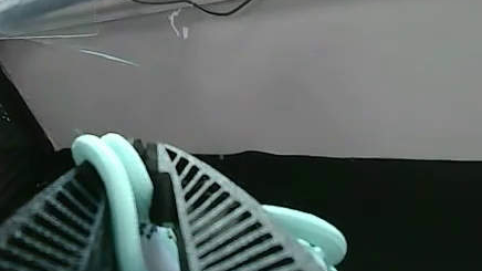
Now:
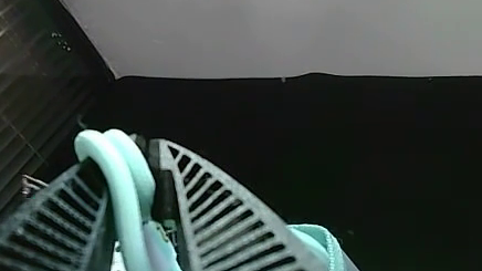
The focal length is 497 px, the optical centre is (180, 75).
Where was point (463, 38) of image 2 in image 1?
[384, 125]
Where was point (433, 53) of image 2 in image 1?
[358, 138]
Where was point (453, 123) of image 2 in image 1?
[377, 206]
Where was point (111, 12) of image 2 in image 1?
[54, 85]
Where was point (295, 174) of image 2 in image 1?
hidden
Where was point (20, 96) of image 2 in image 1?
out of view
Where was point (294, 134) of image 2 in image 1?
hidden
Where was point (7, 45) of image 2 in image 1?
out of view
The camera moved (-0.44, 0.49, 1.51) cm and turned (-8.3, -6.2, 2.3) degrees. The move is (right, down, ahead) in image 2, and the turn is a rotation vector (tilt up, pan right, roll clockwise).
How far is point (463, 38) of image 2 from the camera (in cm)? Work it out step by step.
Match in image 1: (384, 125)
Lens distortion: small
Without the rotation = (384, 125) rotated by (8.3, 6.2, -2.3) degrees = (450, 44)
Disparity in x = 450 - 463 = -13 px
Pixels from centre = 450 - 180 = 270 px
Depth = (focal length * move right - pixels from centre * move ahead) / disparity = (497 * (-0.44) - 270 * 1.51) / (-13) = (-218.68 - 407.7) / (-13) = -626.38 / (-13) = 48.2 cm
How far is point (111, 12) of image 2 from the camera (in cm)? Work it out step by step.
Match in image 1: (54, 85)
Lens distortion: small
Without the rotation = (54, 85) rotated by (8.3, 6.2, -2.3) degrees = (108, 17)
Disparity in y = 17 - 12 = 5 px, too small to triangulate
Depth ~ 74.9 cm
